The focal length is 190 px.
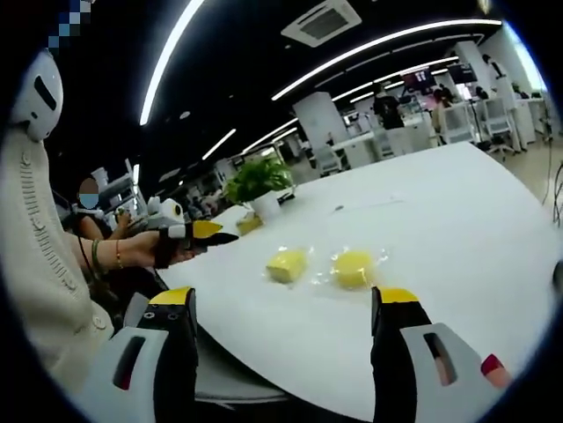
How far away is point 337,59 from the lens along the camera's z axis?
2948mm

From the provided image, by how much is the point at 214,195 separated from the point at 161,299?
5.759m

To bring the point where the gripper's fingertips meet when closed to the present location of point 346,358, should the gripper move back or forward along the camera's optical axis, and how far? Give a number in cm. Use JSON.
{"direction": "forward", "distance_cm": 5.8}

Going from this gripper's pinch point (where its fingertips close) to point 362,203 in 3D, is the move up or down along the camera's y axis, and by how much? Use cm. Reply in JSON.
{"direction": "up", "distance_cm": 7.5}

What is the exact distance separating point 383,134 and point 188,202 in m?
5.422

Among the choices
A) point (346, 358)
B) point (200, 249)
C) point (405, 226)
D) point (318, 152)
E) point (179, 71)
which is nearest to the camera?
point (346, 358)

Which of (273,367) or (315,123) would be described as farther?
(315,123)

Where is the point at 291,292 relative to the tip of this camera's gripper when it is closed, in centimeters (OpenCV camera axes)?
(0.8, 13.0, 25.7)

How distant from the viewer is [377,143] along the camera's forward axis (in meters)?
2.784

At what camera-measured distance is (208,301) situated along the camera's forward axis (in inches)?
18.85

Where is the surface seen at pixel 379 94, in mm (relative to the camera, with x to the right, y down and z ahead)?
(1434, -1692, 2118)

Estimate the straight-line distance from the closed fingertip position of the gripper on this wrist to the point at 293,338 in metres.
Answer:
0.213

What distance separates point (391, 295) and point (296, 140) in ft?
18.823

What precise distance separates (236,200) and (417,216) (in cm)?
88.7

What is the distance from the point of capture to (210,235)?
32.1cm

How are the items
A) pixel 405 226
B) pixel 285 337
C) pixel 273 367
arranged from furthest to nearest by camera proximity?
pixel 405 226, pixel 285 337, pixel 273 367

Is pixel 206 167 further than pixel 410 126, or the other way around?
pixel 206 167

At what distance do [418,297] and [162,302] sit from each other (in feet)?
1.049

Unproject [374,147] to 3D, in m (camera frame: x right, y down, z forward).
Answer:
(1.666, -1.114, 2.988)

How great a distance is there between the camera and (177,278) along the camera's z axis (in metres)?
0.780

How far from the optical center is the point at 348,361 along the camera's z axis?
0.583 feet

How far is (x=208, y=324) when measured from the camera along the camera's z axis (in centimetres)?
37.7

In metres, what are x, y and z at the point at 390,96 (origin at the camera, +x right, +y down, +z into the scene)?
(1.564, -1.637, 2.026)

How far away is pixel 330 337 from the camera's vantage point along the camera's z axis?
0.234 meters

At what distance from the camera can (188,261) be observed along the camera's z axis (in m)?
0.953

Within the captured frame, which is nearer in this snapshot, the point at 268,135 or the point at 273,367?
the point at 273,367

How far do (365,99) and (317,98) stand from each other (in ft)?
5.190
